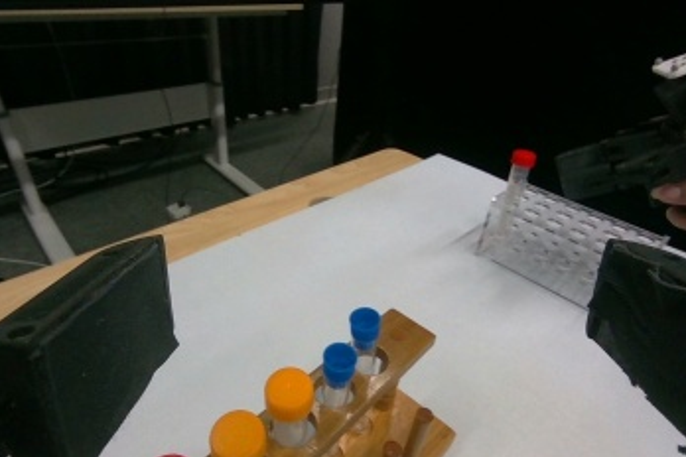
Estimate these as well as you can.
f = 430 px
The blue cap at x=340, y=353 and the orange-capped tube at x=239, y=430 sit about 59 mm from each other.
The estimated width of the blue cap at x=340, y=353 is 15 mm.
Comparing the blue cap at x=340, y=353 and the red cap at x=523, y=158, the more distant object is the red cap.
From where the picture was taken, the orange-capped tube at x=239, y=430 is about 163 mm away.
